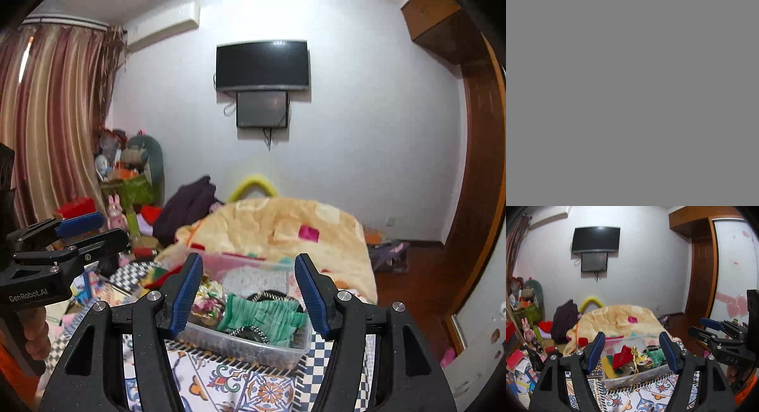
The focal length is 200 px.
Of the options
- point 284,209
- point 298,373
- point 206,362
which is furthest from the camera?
point 284,209

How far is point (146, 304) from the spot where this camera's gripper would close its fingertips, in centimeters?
7.5

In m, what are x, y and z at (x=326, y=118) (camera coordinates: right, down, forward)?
(0.610, -0.698, 1.292)

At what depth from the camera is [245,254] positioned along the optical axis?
2.258 ft

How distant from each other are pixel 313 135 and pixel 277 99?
391 mm

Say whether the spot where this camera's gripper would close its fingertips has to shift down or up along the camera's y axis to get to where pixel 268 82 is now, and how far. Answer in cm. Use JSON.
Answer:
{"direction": "up", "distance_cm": 98.1}

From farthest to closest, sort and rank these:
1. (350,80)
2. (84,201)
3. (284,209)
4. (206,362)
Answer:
(350,80) → (84,201) → (284,209) → (206,362)

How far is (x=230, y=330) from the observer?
222 millimetres

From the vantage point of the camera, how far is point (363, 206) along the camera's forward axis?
58.19 inches

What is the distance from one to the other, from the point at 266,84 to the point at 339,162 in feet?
2.703

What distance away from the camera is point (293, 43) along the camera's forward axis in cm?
105.4

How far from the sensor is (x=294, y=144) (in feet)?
4.697

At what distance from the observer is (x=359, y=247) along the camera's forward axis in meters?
0.683

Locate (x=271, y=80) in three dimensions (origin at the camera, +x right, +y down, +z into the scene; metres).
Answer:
(0.181, -0.955, 1.215)

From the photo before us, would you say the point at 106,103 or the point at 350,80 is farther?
the point at 106,103

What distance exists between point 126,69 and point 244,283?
7.818 ft

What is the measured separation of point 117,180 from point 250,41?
5.079ft

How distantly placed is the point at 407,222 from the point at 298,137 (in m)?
1.329

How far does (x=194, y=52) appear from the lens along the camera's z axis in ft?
4.163

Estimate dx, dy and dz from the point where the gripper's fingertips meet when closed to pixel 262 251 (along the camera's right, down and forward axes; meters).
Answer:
(0.052, 0.109, 0.552)

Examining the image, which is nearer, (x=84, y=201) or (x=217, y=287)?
(x=217, y=287)

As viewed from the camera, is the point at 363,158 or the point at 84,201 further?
the point at 363,158

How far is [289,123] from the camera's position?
137.8cm

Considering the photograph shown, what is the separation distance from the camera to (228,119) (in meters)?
1.467

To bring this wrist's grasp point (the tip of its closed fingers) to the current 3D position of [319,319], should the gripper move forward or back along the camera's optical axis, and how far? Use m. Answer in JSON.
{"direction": "back", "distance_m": 0.059}

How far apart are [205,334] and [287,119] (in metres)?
1.429

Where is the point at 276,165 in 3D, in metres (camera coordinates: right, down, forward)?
(0.236, -0.356, 1.530)
